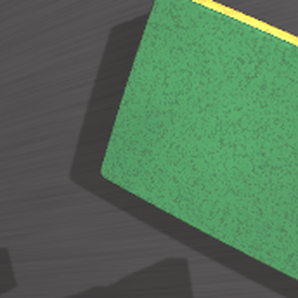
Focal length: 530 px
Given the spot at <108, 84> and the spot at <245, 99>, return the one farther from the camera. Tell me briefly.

The spot at <108, 84> sits farther back.

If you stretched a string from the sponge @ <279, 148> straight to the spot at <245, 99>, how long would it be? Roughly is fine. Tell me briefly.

Estimated: 18 millimeters.

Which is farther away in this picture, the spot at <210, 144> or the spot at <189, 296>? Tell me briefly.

It would be the spot at <189, 296>.

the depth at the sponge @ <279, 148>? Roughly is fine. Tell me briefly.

Roughly 156 millimeters.

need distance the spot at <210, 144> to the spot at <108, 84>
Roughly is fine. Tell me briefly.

Just about 62 millimeters.

